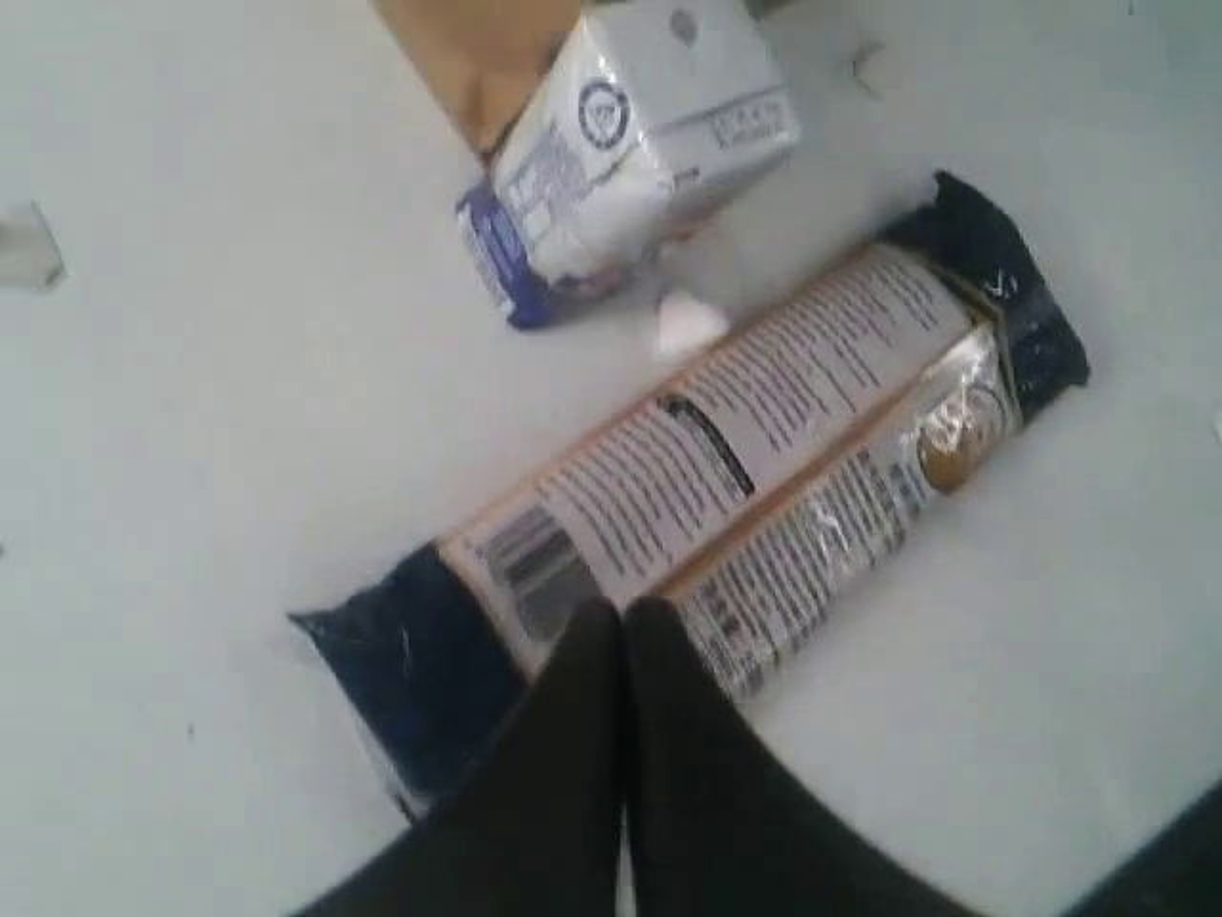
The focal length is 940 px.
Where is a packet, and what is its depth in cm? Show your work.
Pixel: (774, 469)
Opposite edges: (633, 406), (799, 648)
Size in pixels = √((799 − 633)² + (648 − 406)²) = 293 px
Actual size ≈ 8.5 cm
Distance = focal length × actual size ÷ size in pixels = 940 × 8.5 ÷ 293 = 27.3 cm
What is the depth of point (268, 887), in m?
0.22
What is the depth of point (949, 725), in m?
0.31
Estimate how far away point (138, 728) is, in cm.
22.2
